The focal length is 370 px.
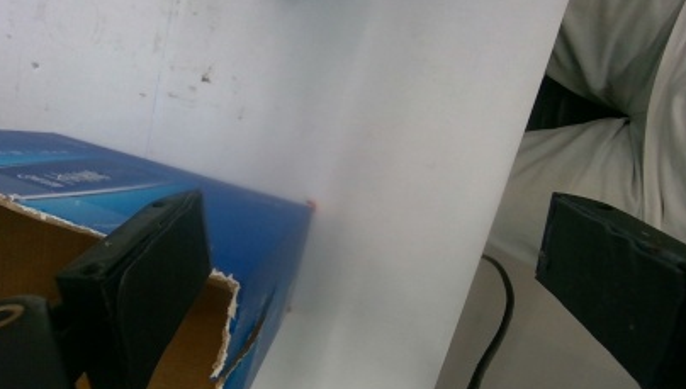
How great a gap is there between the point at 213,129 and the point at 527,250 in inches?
14.76

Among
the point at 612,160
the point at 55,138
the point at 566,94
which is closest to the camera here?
the point at 55,138

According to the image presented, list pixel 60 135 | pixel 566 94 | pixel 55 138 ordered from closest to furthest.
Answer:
pixel 55 138 < pixel 60 135 < pixel 566 94

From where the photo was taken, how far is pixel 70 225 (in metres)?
0.152

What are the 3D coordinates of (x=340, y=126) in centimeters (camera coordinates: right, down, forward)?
(-0.2, -5.5, 29.7)

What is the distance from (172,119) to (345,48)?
0.156 meters

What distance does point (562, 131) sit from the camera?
448 mm

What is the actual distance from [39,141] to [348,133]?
228 mm

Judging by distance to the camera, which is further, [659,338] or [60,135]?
[60,135]

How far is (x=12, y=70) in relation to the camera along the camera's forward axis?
0.314 metres

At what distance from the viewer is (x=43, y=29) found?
0.307m

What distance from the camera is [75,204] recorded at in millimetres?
170

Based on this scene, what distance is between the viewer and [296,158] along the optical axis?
0.304 metres

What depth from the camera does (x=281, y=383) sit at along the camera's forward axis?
0.333m

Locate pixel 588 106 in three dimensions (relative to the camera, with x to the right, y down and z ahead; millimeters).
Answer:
(325, -117, 491)

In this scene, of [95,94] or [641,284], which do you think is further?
[95,94]

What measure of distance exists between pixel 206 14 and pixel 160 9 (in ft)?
0.129

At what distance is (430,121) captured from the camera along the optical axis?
29.1cm

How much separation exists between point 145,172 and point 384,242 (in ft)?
0.631

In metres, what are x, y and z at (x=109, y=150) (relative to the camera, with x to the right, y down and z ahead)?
(-0.200, -0.038, 0.310)

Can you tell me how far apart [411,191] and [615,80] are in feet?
1.038

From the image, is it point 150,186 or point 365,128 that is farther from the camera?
point 365,128

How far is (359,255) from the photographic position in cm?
31.1
